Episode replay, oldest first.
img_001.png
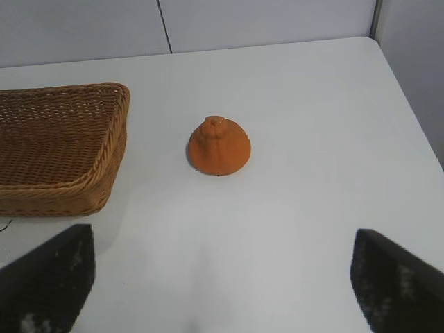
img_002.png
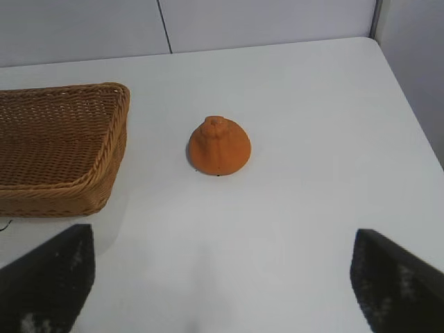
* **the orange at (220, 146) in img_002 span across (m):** 0.09
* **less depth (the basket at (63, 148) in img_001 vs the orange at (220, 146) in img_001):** orange
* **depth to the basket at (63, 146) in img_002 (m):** 0.58
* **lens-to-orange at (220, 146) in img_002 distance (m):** 0.50
